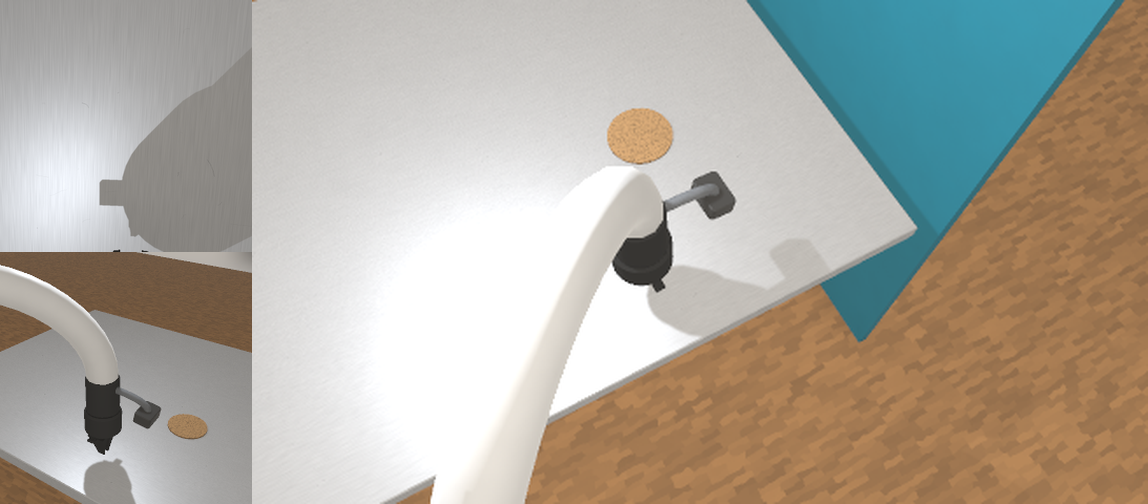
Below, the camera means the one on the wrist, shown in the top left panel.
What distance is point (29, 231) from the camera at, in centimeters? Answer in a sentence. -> Seen from the camera, point (29, 231) lies at a depth of 17.0 cm.
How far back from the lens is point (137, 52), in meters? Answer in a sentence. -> Looking through the camera, point (137, 52) is about 0.149 m away.
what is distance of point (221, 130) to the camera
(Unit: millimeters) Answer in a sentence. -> The camera sees point (221, 130) at a depth of 154 mm.
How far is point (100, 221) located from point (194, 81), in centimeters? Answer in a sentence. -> A string stretched from point (100, 221) to point (194, 81) would measure 10.9 cm.
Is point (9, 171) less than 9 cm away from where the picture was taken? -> nope
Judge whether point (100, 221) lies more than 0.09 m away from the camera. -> yep
